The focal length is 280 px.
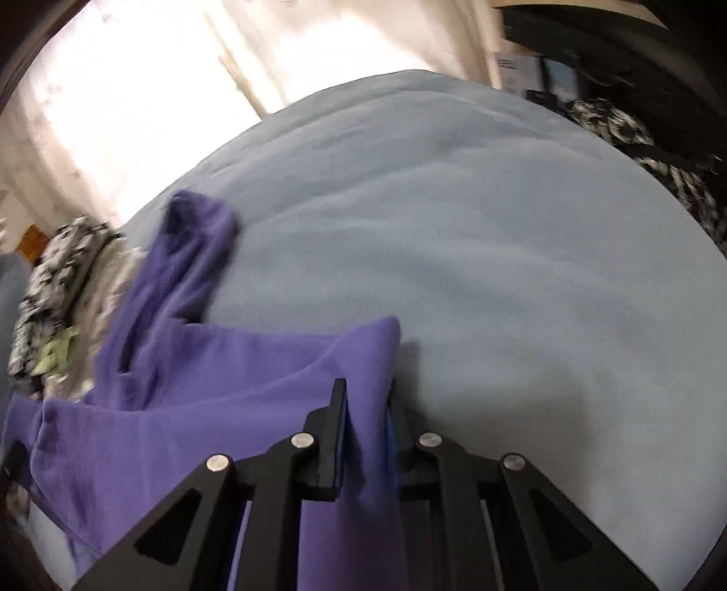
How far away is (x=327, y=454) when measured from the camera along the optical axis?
7.3 centimetres

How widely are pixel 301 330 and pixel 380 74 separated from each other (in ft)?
3.039

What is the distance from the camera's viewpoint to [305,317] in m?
0.187

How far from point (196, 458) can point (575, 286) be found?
257mm

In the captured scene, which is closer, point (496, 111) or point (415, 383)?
point (415, 383)

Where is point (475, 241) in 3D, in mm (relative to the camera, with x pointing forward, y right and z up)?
(176, 75, 49)

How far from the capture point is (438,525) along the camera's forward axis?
0.049 metres

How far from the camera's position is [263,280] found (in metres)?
0.227

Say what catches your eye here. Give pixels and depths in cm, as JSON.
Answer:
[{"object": "blue bed cover", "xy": [500, 255], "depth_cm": 16.3}, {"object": "sleeve", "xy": [191, 246], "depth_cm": 28.9}]

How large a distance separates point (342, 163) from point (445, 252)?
0.672 feet

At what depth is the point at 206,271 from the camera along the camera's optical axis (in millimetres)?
238

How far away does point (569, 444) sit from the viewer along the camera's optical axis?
3.64 inches

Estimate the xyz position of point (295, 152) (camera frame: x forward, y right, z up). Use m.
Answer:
(0.384, -0.112, 0.257)

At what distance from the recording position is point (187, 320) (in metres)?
0.210

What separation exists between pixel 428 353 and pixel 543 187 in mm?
176

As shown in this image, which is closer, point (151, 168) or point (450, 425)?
point (450, 425)

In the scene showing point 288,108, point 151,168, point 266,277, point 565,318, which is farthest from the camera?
point 151,168

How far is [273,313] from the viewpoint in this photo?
0.200m
